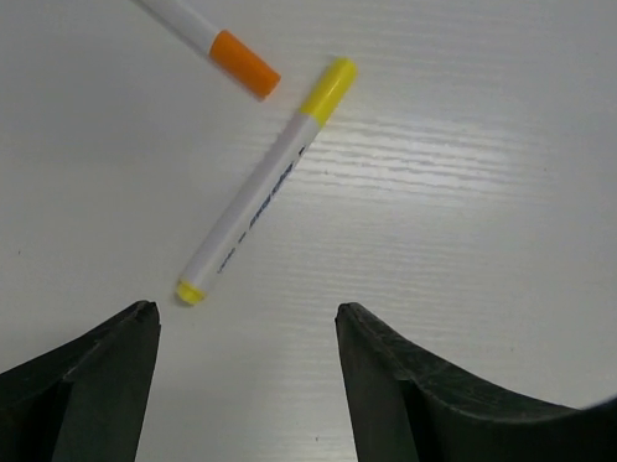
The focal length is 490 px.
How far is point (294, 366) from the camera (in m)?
0.21
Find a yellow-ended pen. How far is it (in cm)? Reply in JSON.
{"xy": [216, 252], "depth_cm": 20.0}
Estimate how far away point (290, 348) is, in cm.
20.8
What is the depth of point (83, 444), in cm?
9.1
